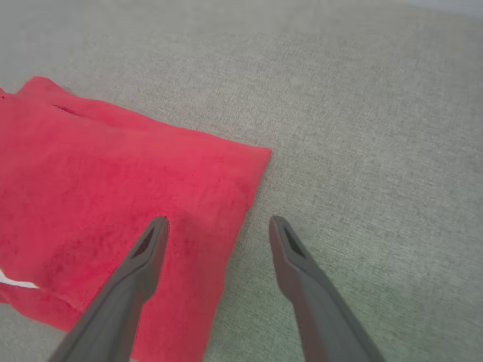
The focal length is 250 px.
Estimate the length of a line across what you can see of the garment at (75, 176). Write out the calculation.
Physical size ≈ 15.4 cm
Edges: (29, 316), (101, 101)
Apparent size = √((101 − 29)² + (316 − 101)²) = 227 px
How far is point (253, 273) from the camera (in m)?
0.151
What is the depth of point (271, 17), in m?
0.253
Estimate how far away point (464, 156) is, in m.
0.159
